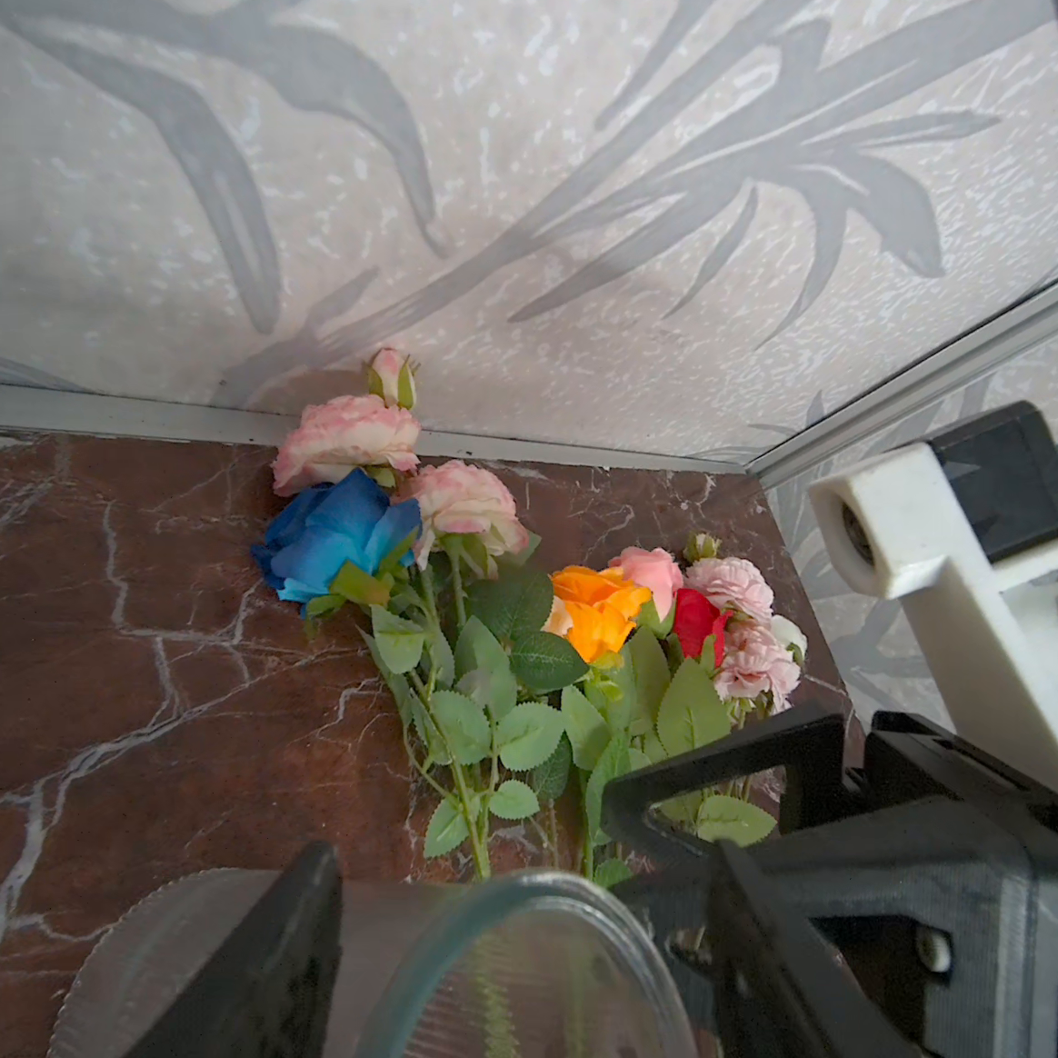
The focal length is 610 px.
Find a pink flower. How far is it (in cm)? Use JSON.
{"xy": [353, 431], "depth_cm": 29.7}
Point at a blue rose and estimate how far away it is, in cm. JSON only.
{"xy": [340, 522], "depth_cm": 27.0}
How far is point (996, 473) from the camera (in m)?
0.141
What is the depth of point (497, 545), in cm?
35.3
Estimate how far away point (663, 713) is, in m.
0.396
